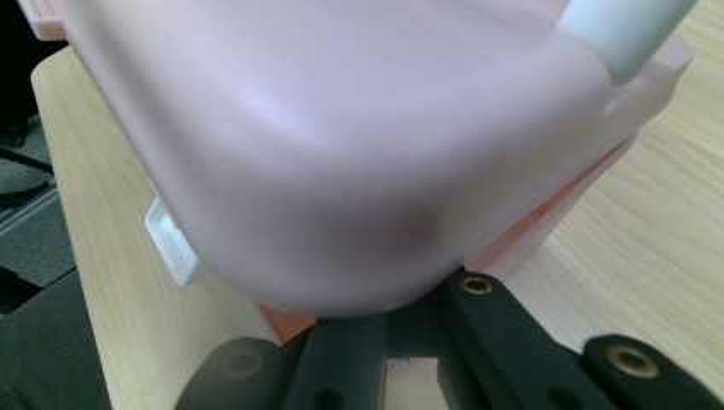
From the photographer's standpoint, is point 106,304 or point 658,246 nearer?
point 658,246

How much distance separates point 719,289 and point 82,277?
0.438m

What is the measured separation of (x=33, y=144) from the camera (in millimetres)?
1329

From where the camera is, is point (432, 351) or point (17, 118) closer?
point (432, 351)

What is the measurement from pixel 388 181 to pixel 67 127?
44.6cm

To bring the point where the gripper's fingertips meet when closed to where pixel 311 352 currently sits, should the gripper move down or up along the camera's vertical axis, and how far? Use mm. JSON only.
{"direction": "down", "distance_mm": 17}

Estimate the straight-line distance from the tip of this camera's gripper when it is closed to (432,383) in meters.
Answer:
0.151

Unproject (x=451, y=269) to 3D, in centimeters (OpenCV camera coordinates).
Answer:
(2.1, 1.5, 8.4)

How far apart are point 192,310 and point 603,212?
0.959 feet

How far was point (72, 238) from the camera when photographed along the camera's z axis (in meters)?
0.315

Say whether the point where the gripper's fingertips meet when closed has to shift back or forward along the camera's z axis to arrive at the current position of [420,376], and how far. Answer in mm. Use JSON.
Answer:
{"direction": "forward", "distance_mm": 110}

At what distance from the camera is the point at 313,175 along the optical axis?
0.066m

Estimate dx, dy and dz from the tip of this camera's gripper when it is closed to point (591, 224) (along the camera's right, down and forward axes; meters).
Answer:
(0.143, 0.007, 0.130)

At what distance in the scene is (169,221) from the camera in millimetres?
175

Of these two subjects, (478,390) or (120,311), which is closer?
(478,390)

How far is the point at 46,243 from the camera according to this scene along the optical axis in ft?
3.650

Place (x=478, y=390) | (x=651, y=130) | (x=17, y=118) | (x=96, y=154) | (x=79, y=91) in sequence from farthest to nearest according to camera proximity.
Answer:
(x=17, y=118)
(x=79, y=91)
(x=96, y=154)
(x=651, y=130)
(x=478, y=390)

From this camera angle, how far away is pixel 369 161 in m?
0.067

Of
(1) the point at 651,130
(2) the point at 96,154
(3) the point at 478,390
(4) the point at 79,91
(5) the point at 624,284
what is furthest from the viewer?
(4) the point at 79,91

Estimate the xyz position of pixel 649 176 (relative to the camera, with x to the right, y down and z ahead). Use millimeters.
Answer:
(194, -19, 248)

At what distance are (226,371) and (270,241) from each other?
0.079 feet

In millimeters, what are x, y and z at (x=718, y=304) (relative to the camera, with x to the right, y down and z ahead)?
(203, 57, 211)

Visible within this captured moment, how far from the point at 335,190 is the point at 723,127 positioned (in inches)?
12.51

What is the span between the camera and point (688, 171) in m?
0.244

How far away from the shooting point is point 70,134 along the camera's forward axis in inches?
14.74

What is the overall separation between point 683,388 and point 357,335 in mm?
47

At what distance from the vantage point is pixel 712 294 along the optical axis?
21.3 cm
